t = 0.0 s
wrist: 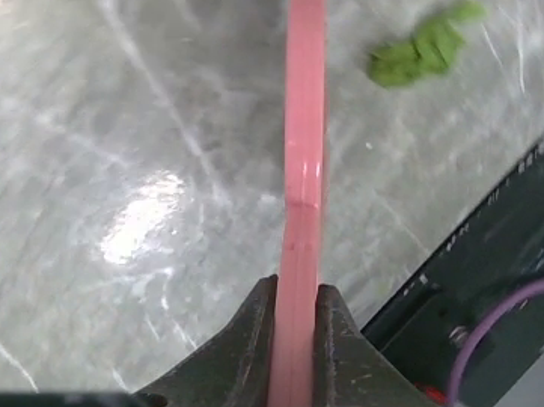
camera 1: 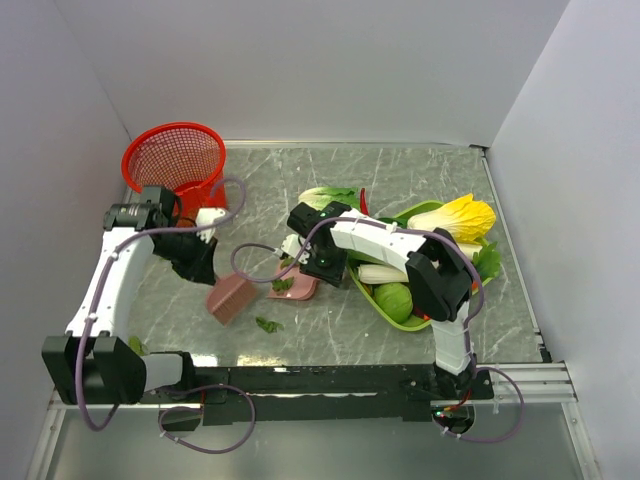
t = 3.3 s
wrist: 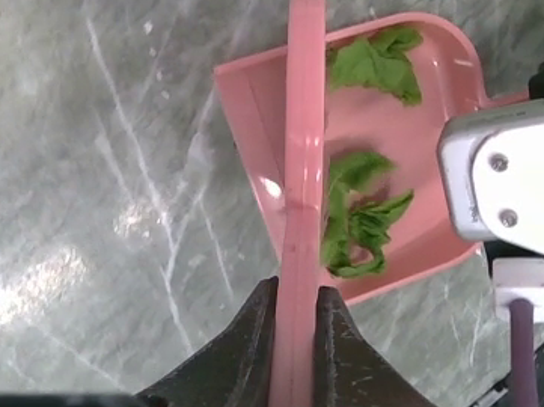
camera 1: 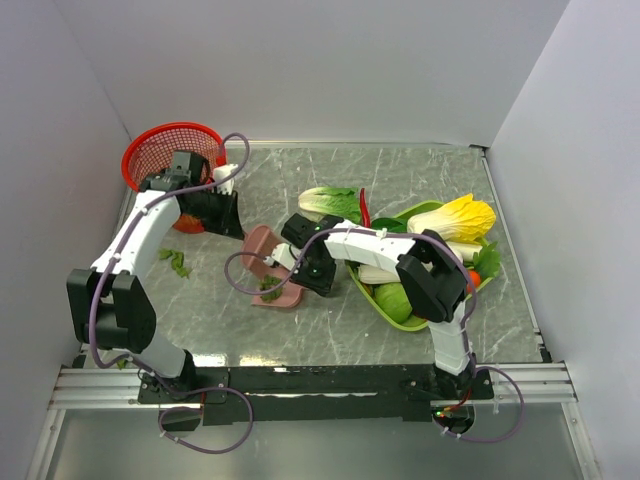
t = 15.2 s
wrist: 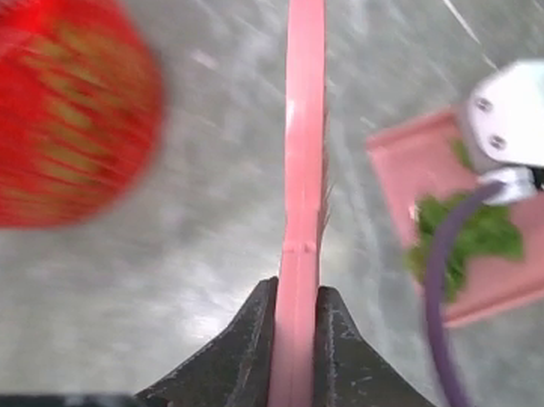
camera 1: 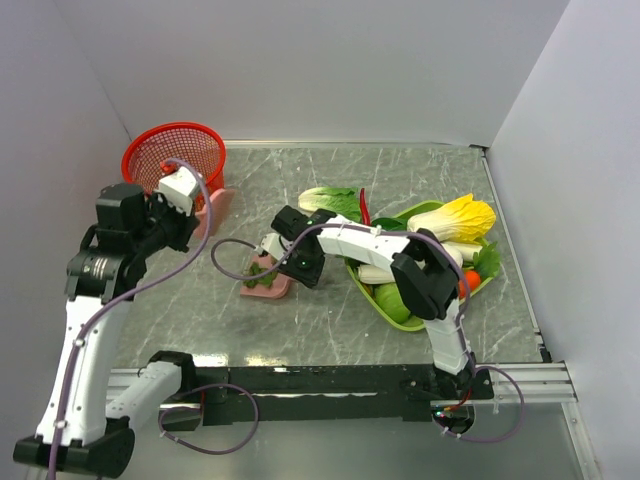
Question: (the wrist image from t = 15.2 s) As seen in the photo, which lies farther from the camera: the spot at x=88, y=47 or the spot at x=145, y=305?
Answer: I'd go with the spot at x=145, y=305.

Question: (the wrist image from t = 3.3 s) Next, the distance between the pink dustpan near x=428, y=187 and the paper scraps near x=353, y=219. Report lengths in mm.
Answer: Roughly 55 mm.

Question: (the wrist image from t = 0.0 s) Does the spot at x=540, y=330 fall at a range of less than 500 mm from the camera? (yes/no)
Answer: Yes

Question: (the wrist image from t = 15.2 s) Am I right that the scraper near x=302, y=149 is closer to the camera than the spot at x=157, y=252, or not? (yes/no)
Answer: Yes

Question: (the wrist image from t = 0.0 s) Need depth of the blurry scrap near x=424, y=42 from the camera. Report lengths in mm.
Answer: Roughly 295 mm.

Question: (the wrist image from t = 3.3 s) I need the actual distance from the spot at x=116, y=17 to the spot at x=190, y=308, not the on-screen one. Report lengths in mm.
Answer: I get 145 mm.

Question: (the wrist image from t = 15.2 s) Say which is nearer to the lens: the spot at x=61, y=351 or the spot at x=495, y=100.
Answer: Closer: the spot at x=495, y=100

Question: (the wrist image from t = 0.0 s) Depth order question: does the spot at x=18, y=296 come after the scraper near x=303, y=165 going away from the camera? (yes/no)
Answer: Yes

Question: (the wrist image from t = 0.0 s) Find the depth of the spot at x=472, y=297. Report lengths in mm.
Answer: The camera is 364 mm from the spot at x=472, y=297.

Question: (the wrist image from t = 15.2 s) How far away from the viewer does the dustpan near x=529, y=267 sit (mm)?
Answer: I'd say 393 mm.

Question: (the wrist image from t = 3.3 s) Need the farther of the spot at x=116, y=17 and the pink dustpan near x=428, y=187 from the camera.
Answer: The pink dustpan near x=428, y=187 is the more distant one.

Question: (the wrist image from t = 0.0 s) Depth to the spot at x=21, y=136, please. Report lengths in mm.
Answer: 275 mm, roughly.

